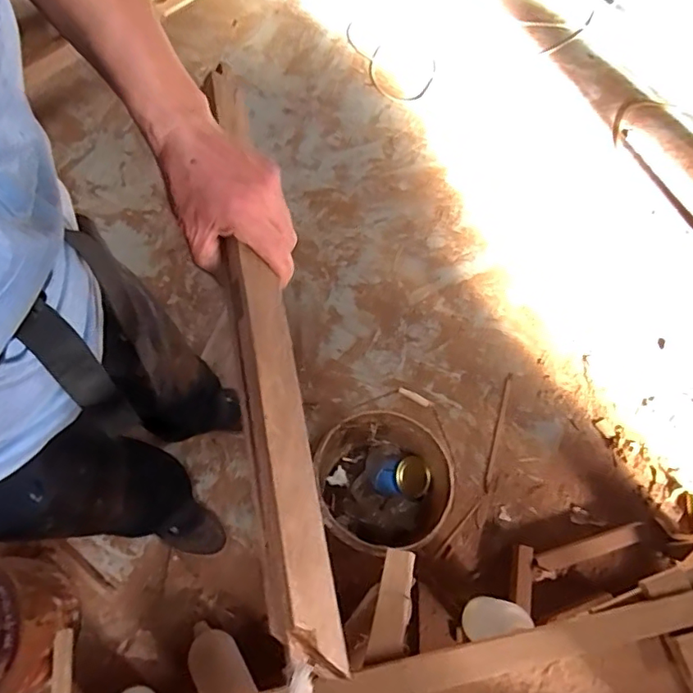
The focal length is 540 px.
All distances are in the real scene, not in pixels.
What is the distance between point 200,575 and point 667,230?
1.52m

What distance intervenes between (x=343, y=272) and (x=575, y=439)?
70.7 centimetres

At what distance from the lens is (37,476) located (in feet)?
1.67

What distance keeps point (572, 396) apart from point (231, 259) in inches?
44.48

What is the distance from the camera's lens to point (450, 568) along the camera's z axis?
117.3 cm

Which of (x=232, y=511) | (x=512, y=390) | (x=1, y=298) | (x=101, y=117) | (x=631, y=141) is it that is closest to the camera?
(x=1, y=298)

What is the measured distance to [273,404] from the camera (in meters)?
0.38

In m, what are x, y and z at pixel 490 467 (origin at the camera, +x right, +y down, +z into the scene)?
(0.335, 0.283, 1.267)

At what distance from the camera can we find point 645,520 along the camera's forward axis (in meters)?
1.21

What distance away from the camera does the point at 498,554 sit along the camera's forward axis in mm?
1174

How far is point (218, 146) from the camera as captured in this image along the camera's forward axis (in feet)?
1.33

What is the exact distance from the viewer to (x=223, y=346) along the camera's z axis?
135.5 centimetres

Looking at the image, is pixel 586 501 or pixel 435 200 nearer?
pixel 586 501

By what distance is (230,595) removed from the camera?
1.12 metres

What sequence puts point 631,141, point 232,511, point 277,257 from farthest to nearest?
point 631,141 → point 232,511 → point 277,257

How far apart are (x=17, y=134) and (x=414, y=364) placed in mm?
1133

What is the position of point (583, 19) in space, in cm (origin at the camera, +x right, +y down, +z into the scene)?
(81.8, -112.8, 189.5)

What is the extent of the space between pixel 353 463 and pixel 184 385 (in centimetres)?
53.8

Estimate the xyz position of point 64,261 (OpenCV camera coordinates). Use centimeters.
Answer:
(-20.1, -6.1, 38.6)

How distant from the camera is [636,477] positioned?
1.26 metres

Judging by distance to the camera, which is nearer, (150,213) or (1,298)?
(1,298)

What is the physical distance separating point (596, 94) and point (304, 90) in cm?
91.3

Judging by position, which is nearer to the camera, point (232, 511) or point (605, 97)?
point (232, 511)
